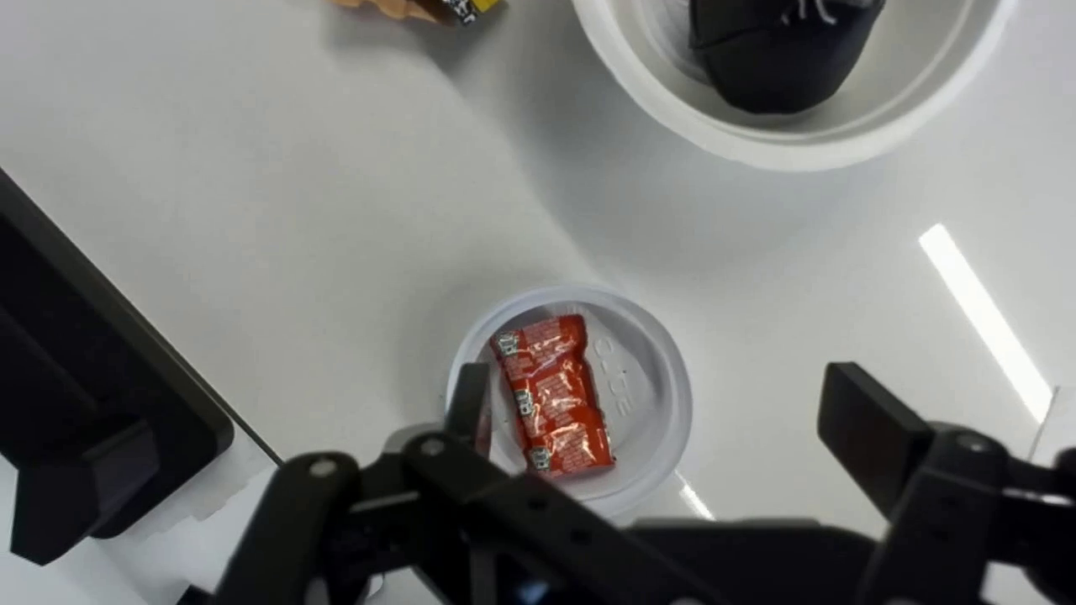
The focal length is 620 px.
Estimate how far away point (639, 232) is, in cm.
24.4
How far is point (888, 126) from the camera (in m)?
0.198
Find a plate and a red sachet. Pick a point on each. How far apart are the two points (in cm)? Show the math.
Plate: at (651, 421), depth ≈ 24.0 cm
Red sachet: at (556, 404), depth ≈ 23.2 cm
Difference in the image plane ≈ 3.8 cm
Depth difference = 24.0 - 23.2 = 0.8 cm
Straight-line distance = √(difference in the image plane² + depth difference²) = √(3.8² + 0.8²) = 3.9 cm
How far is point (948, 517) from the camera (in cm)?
8.8
